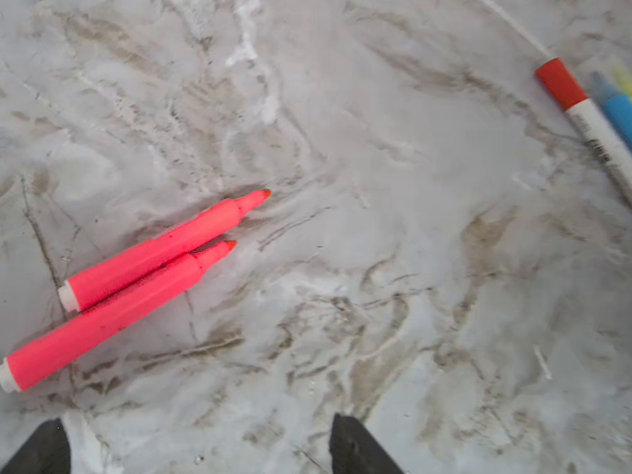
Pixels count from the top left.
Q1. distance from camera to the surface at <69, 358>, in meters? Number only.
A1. 0.17

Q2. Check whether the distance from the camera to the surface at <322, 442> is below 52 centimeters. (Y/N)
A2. Y

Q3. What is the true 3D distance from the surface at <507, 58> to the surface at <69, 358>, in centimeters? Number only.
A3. 39

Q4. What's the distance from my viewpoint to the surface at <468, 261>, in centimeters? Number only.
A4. 30

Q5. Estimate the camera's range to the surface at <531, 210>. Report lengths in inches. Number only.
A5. 13

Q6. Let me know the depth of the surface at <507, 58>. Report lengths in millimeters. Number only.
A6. 388

